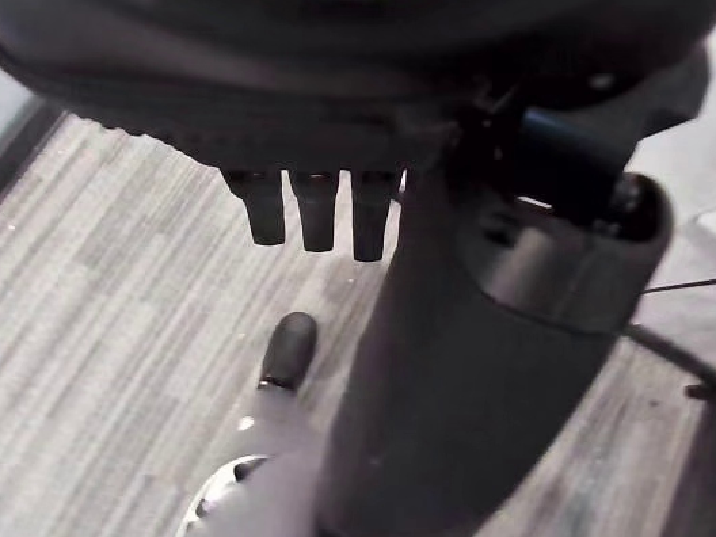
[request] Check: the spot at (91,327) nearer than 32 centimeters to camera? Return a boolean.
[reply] False
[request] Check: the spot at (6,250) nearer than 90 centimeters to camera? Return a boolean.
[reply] True
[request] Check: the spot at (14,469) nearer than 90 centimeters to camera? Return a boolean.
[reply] True
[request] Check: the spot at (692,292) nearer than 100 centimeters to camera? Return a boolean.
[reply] True
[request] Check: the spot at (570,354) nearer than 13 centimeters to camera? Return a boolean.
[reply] True
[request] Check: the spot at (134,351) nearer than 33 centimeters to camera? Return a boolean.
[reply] False
